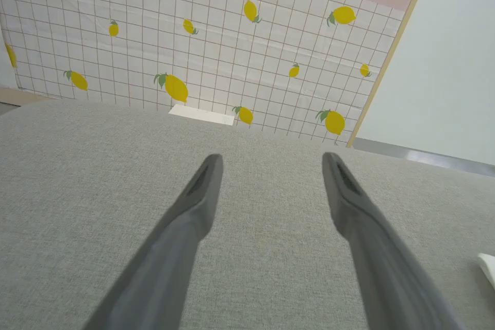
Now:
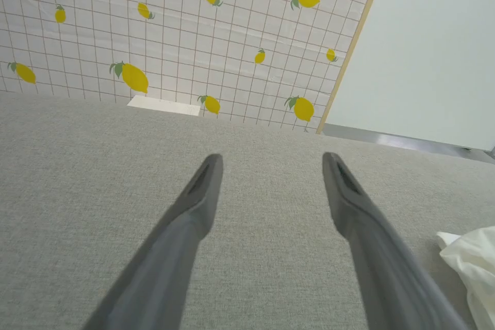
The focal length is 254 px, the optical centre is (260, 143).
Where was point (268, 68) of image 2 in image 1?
[302, 81]
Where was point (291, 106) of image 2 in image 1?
[322, 119]
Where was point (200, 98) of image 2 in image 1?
[234, 108]
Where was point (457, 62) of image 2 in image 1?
out of view
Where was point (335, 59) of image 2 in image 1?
[369, 74]
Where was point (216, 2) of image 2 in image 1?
[256, 19]
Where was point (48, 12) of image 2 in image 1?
[103, 26]
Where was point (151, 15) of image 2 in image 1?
[195, 31]
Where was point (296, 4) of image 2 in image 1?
[332, 21]
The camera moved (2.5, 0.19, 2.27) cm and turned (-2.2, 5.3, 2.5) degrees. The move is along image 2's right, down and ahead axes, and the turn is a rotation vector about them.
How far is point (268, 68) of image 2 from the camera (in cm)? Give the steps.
In image 1: (302, 81)
Lens distortion: small
Corrected for the turn = (302, 81) rotated by (2.2, -5.3, -2.5) degrees = (276, 70)
Shift in x = 276 - 268 = 8 px, too small to triangulate
Estimated depth: about 82.8 cm
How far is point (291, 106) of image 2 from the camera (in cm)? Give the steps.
In image 1: (322, 119)
Lens distortion: small
Corrected for the turn = (322, 119) rotated by (2.2, -5.3, -2.5) degrees = (297, 107)
Shift in x = 297 - 291 = 6 px, too small to triangulate
Estimated depth: about 90.7 cm
